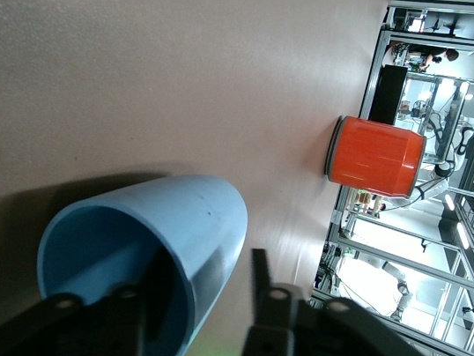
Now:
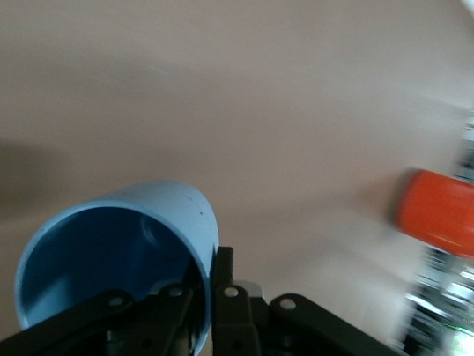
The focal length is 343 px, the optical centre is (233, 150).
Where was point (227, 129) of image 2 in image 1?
[219, 65]
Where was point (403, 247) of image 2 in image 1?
[327, 195]
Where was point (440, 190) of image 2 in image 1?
[372, 135]
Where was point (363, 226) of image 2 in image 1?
[309, 182]
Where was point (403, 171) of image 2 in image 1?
[335, 119]
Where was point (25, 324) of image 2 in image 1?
moved
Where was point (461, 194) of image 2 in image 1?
[391, 137]
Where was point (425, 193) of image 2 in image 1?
[358, 139]
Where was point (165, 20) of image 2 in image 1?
out of view
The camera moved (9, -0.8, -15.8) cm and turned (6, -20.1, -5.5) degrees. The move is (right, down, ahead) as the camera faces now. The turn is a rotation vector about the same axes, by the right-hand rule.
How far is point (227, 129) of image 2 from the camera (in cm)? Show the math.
Same point in image 1: (219, 65)
Lens distortion: small
Without the rotation = (219, 65) rotated by (-6, 20.1, 5.5) degrees = (349, 104)
Parallax in x = 349 - 227 = 122 px
Pixels from centre = 349 - 233 = 116 px
Depth = (focal length * move right - pixels from centre * move ahead) / parallax = (343 * 9 - 116 * (-15.8)) / 122 = (3087 - (-1832.8)) / 122 = 4919.8 / 122 = 40.3 cm
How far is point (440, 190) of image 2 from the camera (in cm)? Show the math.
Same point in image 1: (372, 135)
Lens distortion: small
Without the rotation = (372, 135) rotated by (-6, 20.1, 5.5) degrees = (543, 196)
Parallax in x = 543 - 440 = 103 px
Pixels from centre = 543 - 233 = 310 px
Depth = (focal length * move right - pixels from centre * move ahead) / parallax = (343 * 9 - 310 * (-15.8)) / 103 = (3087 - (-4898)) / 103 = 7985 / 103 = 77.5 cm
